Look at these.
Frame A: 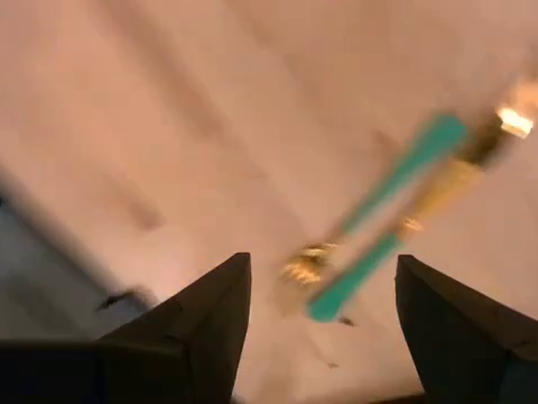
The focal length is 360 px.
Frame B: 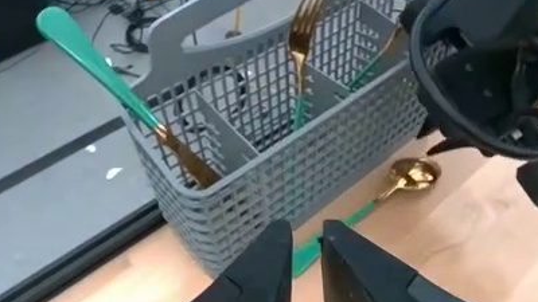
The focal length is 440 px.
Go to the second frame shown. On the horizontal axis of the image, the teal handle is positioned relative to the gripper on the left.
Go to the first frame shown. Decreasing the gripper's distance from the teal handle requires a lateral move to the right.
